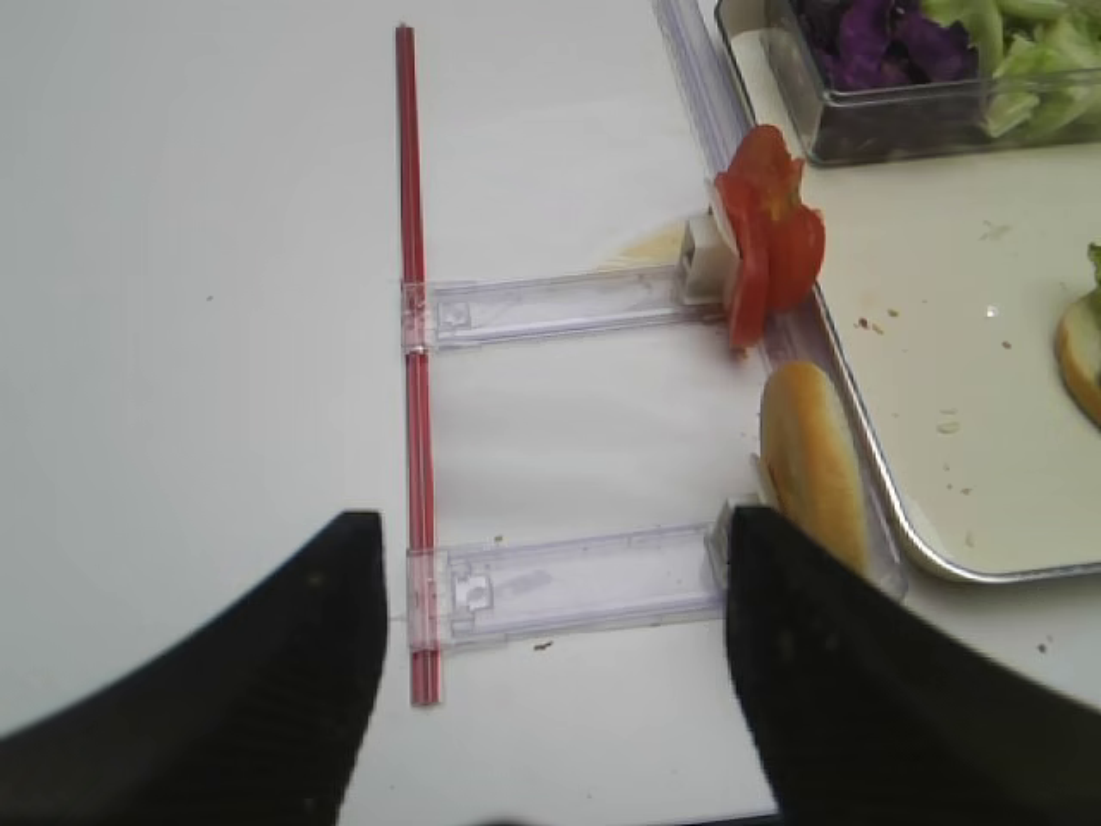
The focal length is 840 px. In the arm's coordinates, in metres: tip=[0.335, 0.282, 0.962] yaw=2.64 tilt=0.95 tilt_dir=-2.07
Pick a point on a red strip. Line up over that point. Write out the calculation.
Red strip: pixel (425, 684)
Where the gripper would land: (550, 777)
Offset right in the picture ≈ -0.045 m
Offset up in the picture ≈ 0.031 m
Picture right, in the arm's axes = (cos(yaw), sin(yaw)) = (cos(2.64), sin(2.64)) = (-0.877, 0.481)
Picture up, in the arm's axes = (-sin(yaw), cos(yaw)) = (-0.481, -0.877)
Move = offset right × picture right + offset up × picture up = -0.045 × (-0.877, 0.481) + 0.031 × (-0.481, -0.877) = (0.025, -0.049) m
Target = tip + move = (0.335, 0.282) + (0.025, -0.049) = (0.360, 0.233) m
Length of the move = √(0.025² + (-0.049)²) = 0.055 m
Lined up to begin with (within 0.02 m)? 0.055 ≥ 0.02, so no
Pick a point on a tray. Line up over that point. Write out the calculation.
Tray: pixel (947, 296)
Where the gripper would land: (550, 777)
Offset right in the picture ≈ 0.188 m
Offset up in the picture ≈ 0.204 m
Picture right, in the arm's axes = (cos(yaw), sin(yaw)) = (cos(2.64), sin(2.64)) = (-0.877, 0.481)
Picture up, in the arm's axes = (-sin(yaw), cos(yaw)) = (-0.481, -0.877)
Move = offset right × picture right + offset up × picture up = 0.188 × (-0.877, 0.481) + 0.204 × (-0.481, -0.877) = (-0.263, -0.088) m
Target = tip + move = (0.335, 0.282) + (-0.263, -0.088) = (0.072, 0.194) m
Length of the move = √((-0.263)² + (-0.088)²) = 0.277 m
Lined up to begin with (within 0.02 m)? 0.277 ≥ 0.02, so no
